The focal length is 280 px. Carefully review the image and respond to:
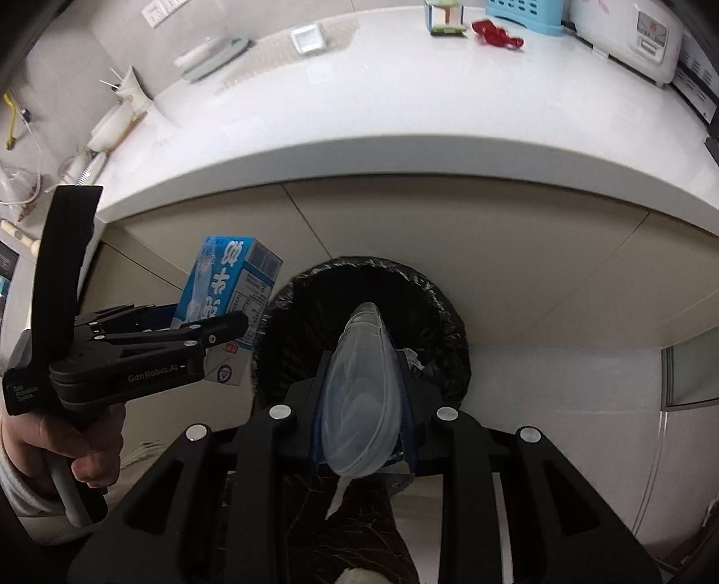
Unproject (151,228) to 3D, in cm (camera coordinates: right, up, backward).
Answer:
(-39.3, 11.7, -38.4)

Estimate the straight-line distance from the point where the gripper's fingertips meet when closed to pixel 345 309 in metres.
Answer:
0.355

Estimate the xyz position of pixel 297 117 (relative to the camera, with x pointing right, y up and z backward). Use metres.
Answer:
(-0.060, 0.151, -0.199)

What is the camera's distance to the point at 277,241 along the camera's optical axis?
1.233 ft

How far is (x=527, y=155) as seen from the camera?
15.1 centimetres

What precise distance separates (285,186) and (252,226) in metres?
0.111

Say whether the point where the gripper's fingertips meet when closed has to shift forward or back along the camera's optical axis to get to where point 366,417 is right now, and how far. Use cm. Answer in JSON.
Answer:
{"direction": "back", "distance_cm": 4.7}

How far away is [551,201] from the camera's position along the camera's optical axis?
0.204 meters

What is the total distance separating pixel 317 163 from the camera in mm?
200

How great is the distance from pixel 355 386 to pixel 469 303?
418 mm

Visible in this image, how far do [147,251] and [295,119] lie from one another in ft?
1.661

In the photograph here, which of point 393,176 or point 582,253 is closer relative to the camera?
point 393,176

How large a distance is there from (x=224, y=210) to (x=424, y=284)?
0.903 feet

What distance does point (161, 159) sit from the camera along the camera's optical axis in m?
0.258

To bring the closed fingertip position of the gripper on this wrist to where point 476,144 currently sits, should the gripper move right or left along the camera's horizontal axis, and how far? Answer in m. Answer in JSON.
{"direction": "right", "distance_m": 0.073}

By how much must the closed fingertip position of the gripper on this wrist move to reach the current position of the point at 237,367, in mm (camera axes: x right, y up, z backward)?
(-96, -19, -55)

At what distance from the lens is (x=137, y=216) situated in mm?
353

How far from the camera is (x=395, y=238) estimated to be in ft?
1.065

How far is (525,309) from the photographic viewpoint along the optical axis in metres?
0.455

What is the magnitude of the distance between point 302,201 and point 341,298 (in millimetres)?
200

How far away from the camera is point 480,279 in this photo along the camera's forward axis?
38.0 cm

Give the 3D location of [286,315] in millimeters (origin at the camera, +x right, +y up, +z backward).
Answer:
(-115, -33, -388)

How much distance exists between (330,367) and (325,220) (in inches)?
9.44

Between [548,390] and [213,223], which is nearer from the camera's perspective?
[213,223]

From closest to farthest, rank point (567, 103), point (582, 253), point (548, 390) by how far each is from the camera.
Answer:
point (567, 103), point (582, 253), point (548, 390)

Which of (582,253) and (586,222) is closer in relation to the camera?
(586,222)

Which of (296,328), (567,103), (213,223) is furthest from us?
(296,328)
